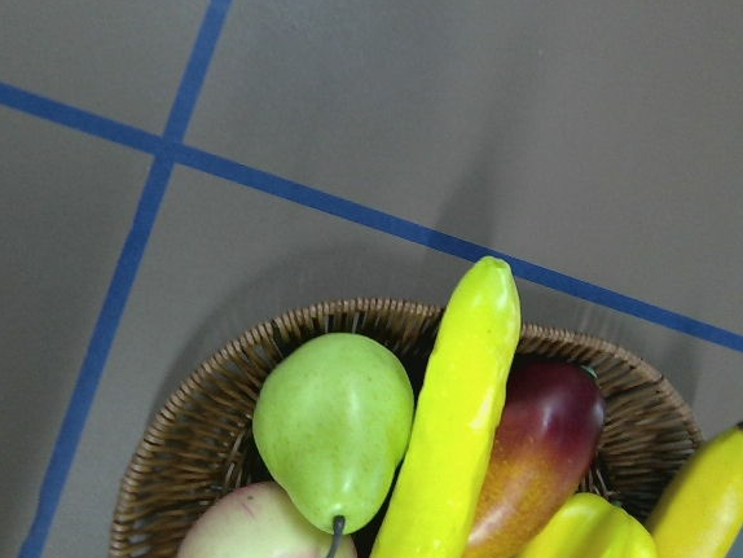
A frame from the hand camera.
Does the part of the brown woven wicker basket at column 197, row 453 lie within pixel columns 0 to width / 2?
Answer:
Yes
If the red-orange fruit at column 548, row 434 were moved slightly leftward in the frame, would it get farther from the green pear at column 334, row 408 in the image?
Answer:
No
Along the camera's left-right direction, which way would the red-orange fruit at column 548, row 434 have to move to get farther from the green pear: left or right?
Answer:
Right
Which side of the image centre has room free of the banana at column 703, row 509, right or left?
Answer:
Left
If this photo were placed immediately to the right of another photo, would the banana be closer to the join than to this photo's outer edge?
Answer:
No
